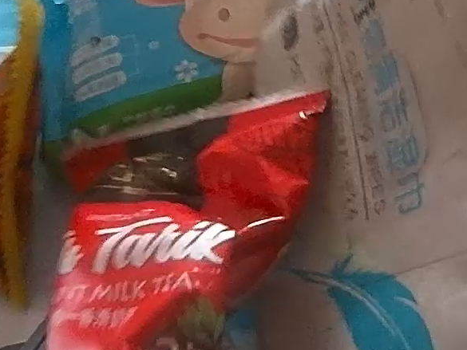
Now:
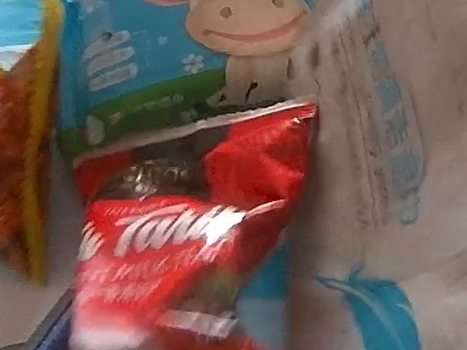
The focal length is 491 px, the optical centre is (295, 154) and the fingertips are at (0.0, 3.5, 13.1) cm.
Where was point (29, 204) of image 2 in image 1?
[7, 223]
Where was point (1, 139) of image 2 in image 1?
out of view
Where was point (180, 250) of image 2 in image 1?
[161, 272]
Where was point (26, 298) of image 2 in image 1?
[6, 320]
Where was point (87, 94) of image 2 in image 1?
[74, 103]
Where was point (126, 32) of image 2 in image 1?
[115, 36]
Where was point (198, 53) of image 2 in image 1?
[192, 59]
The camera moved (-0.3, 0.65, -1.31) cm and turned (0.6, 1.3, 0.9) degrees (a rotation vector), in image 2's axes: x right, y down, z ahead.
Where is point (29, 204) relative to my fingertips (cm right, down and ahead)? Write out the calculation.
Match in image 1: (7, 223)
Lens distortion: too large to triangulate
Estimated depth ~ 12.5 cm
Right of the camera ~ -7.6 cm
Down from the camera ~ 1.4 cm
From the fingertips = (right, down, depth) - fingertips = (-7.6, 1.4, 12.5) - (0.0, 3.5, 13.1) = (-7.6, -2.1, -0.6) cm
Between the fingers? no
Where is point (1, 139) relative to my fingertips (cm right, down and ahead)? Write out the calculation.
Match in image 1: out of view, so can't triangulate
Estimated depth ~ 12.1 cm
Right of the camera ~ -8.3 cm
Down from the camera ~ -0.4 cm
From the fingertips = (right, down, depth) - fingertips = (-8.3, -0.4, 12.1) - (0.0, 3.5, 13.1) = (-8.3, -3.9, -1.0) cm
Between the fingers? no
